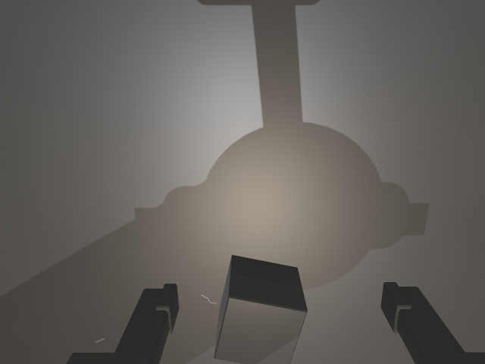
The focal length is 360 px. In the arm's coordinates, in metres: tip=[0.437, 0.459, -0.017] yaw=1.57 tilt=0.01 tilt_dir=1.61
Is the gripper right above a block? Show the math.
Block: pixel (260, 312)
Going straight down, the gripper lands at: (270, 227)
Gap right in the picture ≈ -0.007 m
Gap up in the picture ≈ -0.027 m
Picture right, in the arm's axes = (cos(yaw), sin(yaw)) = (cos(1.57), sin(1.57)) = (0.001, 1.000)
Picture up, in the arm's axes = (-sin(yaw), cos(yaw)) = (-1.000, 0.001)
Move = gap right × picture right + gap up × picture up = -0.007 × (0.001, 1.000) + (-0.027) × (-1.000, 0.001) = (0.027, -0.007) m
New position = tip + move = (0.437, 0.459) + (0.027, -0.007) = (0.464, 0.452) m
Length of the move = √(0.027² + (-0.007)²) = 0.028 m
Lined up (within 0.02 m)? 0.028 ≥ 0.02, so no
